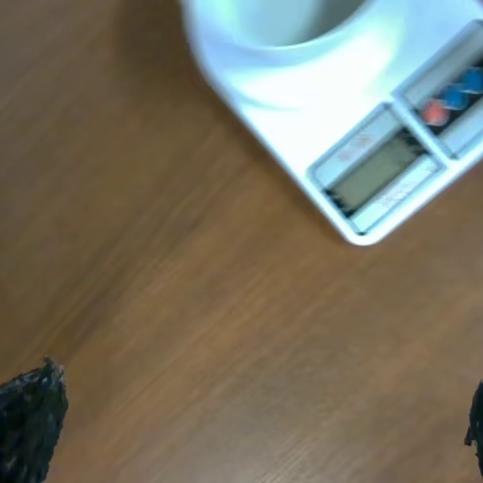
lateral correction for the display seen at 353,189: 5cm to the right
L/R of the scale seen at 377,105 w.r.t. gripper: right
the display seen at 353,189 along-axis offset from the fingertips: 19cm
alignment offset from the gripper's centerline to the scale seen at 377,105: 6cm to the right, 3cm up
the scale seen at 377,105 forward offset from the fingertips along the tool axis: 21cm
